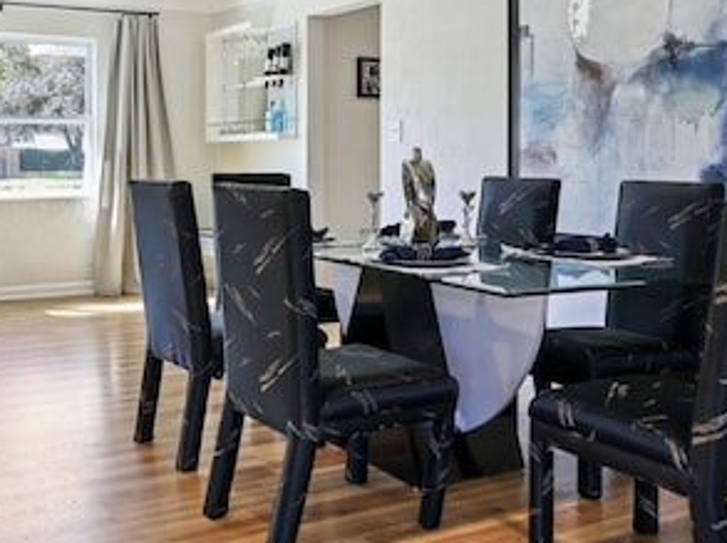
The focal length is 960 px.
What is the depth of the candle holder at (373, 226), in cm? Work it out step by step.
Endpoints: (375, 190), (371, 251)
True span ≈ 23.0 cm
Apparent span = √((375 − 371)² + (251 − 190)²) = 61 px
Depth = focal length × true span / apparent span = 960 × 23.0 / 61 = 362.0 cm
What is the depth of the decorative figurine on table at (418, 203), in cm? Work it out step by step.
Endpoints: (416, 147), (423, 245)
True span ≈ 33.0 cm
Apparent span = √((423 − 416)² + (245 − 147)²) = 98 px
Depth = focal length × true span / apparent span = 960 × 33.0 / 98 = 323.3 cm
